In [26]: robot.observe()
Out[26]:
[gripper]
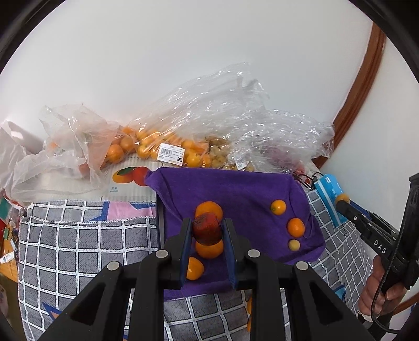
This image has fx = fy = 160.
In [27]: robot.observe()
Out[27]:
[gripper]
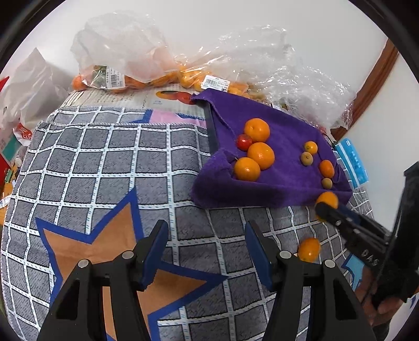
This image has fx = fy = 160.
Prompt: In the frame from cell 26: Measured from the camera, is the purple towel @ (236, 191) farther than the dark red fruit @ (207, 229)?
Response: Yes

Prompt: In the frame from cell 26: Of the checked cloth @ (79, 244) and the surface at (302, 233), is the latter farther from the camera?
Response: Yes

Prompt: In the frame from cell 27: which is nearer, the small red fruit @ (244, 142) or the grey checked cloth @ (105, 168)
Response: The grey checked cloth

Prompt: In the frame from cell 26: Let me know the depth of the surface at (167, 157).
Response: 0.325 m

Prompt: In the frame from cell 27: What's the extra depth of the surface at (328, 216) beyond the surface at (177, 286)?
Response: 0.020 m

